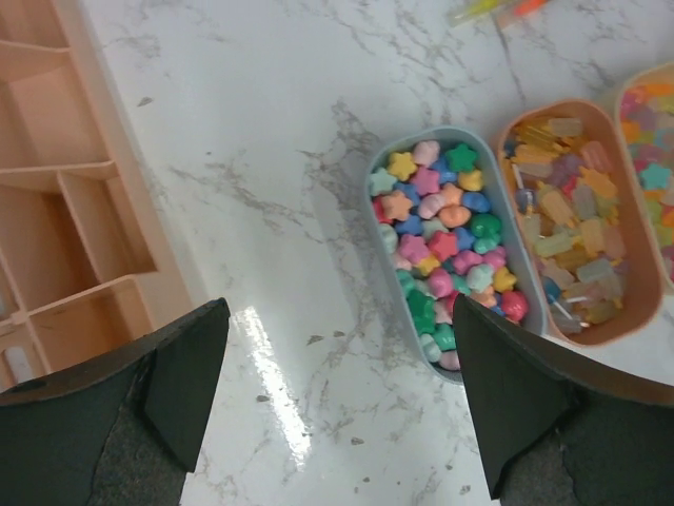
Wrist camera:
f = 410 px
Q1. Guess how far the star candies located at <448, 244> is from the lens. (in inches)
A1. 12.4 in.

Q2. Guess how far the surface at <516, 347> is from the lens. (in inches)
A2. 3.7 in.

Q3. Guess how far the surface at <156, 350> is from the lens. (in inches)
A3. 3.7 in.

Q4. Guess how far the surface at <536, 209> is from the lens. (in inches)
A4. 13.2 in.

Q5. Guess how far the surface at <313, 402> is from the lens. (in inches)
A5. 13.2 in.

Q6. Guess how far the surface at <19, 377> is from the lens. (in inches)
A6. 12.1 in.

